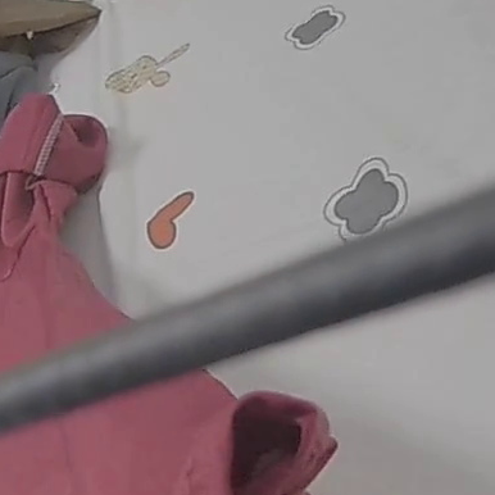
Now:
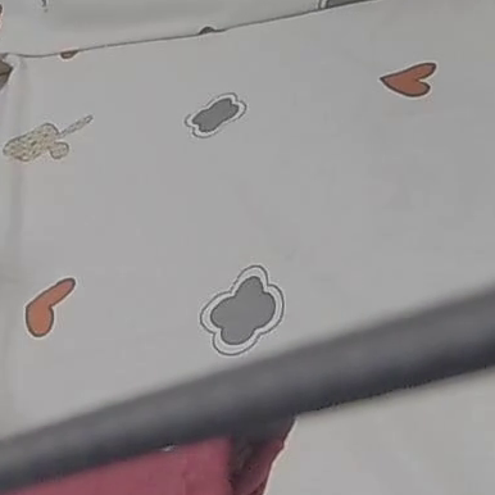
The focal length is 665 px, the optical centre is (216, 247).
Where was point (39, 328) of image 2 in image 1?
[162, 241]
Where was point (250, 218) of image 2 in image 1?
[363, 118]
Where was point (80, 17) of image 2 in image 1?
out of view
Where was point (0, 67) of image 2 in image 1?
[88, 10]
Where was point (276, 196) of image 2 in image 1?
[386, 96]
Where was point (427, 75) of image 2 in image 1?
out of view
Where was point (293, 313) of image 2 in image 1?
[415, 200]
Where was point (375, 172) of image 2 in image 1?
[482, 63]
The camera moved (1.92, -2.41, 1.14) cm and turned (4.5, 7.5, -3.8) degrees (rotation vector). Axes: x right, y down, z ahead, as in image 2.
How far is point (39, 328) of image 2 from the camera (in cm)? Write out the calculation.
In image 1: (162, 241)
Lens distortion: small
With the camera's turn undone = (162, 241) rotated by (-4.5, -7.5, 3.8) degrees = (71, 287)
Parallax in y = 287 - 328 = -41 px
Pixels from centre = 287 - 247 = 40 px
Depth = (focal length * move down - pixels from centre * move ahead) / parallax = (665 * (-2.41) - 40 * 1.14) / (-41) = (-1602.65 - 45.6) / (-41) = -1648.25 / (-41) = 40.2 cm
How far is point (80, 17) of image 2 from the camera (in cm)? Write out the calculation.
In image 1: out of view, so can't triangulate
Depth: about 70.9 cm
